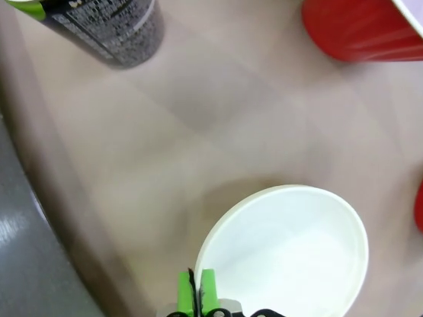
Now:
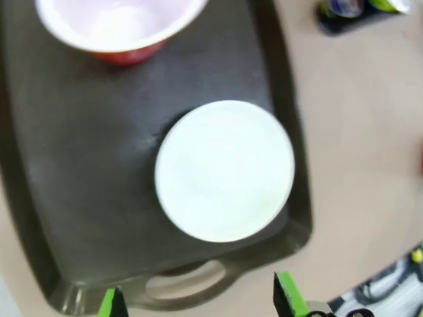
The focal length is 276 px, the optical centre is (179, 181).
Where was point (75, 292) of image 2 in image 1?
out of view
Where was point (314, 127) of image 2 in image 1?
[151, 219]
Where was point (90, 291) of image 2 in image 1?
out of view
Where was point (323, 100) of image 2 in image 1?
[161, 164]
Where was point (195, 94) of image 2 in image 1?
out of view
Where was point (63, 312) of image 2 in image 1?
out of view
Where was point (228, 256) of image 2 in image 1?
out of view
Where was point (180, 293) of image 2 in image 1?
out of view
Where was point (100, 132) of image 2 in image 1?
out of view
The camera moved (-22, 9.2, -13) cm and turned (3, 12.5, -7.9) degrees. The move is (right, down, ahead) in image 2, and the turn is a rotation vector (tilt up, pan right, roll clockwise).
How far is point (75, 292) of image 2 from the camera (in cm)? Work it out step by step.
Match in image 1: out of view, so can't triangulate
Depth ≈ 27.3 cm
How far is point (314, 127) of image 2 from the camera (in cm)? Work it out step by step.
Match in image 1: (151, 219)
Lens distortion: too large to triangulate
Depth ≈ 29.9 cm
